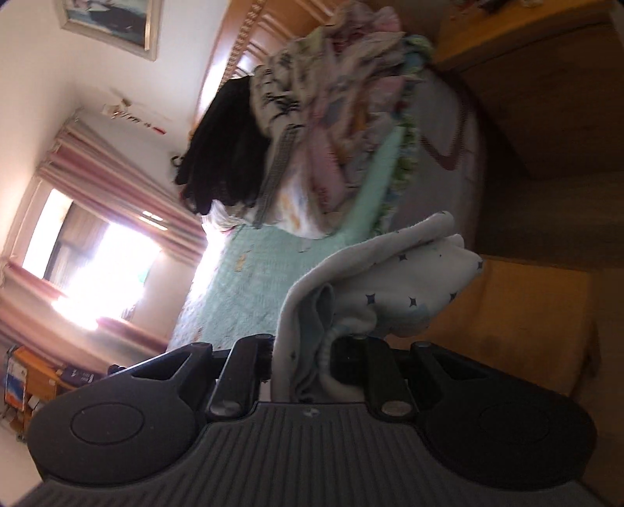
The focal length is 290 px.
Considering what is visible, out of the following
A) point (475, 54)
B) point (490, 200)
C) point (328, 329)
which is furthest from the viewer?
point (490, 200)

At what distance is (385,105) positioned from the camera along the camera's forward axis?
0.419m

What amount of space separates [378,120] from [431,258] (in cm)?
37.7

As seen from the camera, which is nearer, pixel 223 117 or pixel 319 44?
pixel 319 44

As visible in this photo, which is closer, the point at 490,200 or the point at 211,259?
the point at 490,200

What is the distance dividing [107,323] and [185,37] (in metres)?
2.489

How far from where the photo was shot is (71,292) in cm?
266.4

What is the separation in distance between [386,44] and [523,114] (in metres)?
0.332

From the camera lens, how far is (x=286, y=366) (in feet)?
0.280

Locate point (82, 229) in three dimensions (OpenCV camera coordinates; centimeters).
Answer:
(-282.8, -29.2, 275.5)

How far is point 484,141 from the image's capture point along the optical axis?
0.565 meters

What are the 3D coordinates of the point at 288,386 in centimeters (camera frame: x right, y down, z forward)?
(-0.8, 4.1, 8.4)

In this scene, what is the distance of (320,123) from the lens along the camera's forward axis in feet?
1.336

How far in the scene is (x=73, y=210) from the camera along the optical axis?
268.8 centimetres

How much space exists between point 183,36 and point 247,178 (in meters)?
1.148

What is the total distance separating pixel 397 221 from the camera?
0.423 metres

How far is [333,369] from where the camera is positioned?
9.0 centimetres

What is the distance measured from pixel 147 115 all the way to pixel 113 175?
764 millimetres

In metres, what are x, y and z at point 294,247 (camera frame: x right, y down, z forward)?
(-0.036, -0.012, 0.576)

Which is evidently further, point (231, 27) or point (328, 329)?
point (231, 27)

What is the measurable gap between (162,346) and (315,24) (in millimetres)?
2790

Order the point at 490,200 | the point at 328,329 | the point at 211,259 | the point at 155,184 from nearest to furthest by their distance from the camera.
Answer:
the point at 328,329, the point at 490,200, the point at 211,259, the point at 155,184

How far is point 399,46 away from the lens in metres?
0.445
